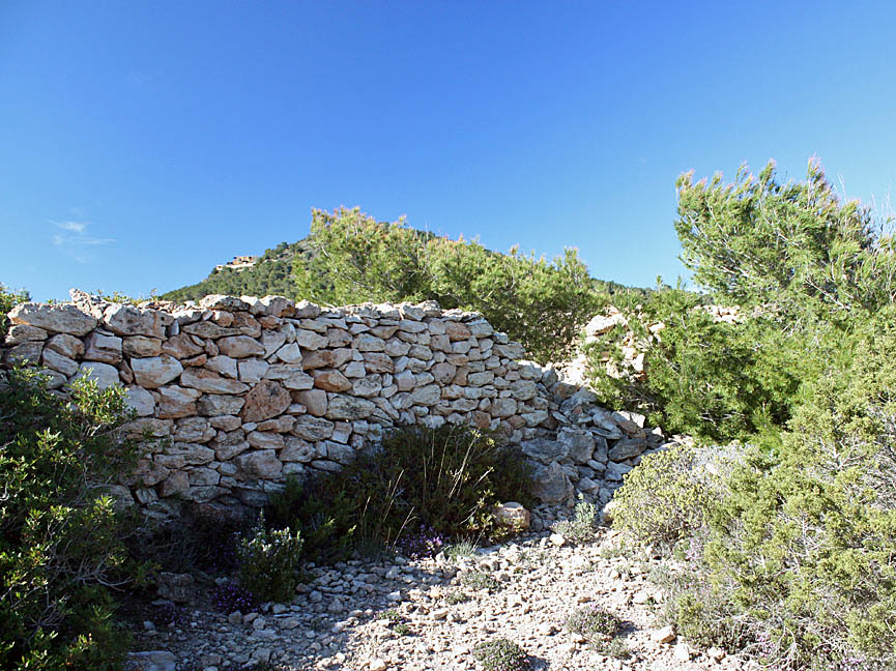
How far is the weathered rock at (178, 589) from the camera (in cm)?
375.0
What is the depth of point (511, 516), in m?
5.23
